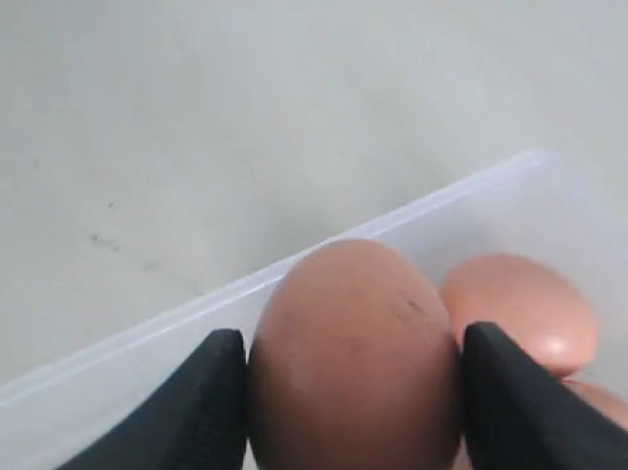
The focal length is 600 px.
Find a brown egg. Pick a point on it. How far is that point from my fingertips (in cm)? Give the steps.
Where the fingertips would meet: at (352, 373), depth: about 12.0 cm
Brown egg: at (355, 426), depth: about 10.0 cm
Ahead = object depth - fingertip depth = 10.0 - 12.0 = -2.0 cm
Right of the fingertips: about 0.0 cm
Down from the fingertips: about 0.3 cm
Straight-line distance = sqrt(ahead^2 + right^2 + down^2) = sqrt((-2.0)^2 + 0.0^2 + 0.3^2) = 2.0 cm
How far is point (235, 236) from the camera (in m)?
0.274
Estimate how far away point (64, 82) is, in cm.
31.5
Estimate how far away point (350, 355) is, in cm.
10.3
